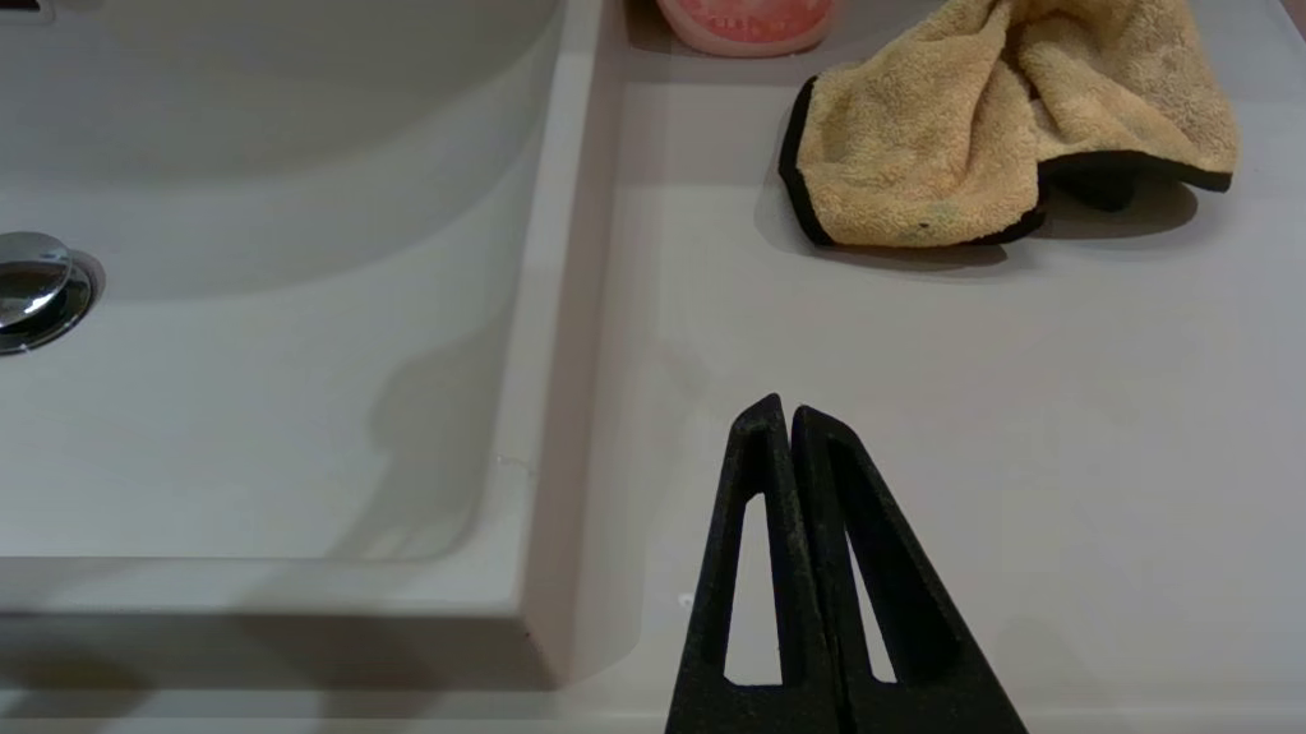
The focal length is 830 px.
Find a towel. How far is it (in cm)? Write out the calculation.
Location: (1001, 121)
Edge pixels: (778, 168), (1208, 66)
Apparent span = sqrt((1208 - 778)**2 + (168 - 66)**2) = 442 px
Physical span ~ 18.2 cm
Depth = focal length * physical span / apparent span = 830 * 18.2 / 442 = 34.2 cm
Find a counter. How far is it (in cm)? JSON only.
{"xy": [1129, 485], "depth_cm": 30.3}
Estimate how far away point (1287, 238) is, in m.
0.369
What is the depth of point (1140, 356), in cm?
33.2
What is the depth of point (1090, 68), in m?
0.346
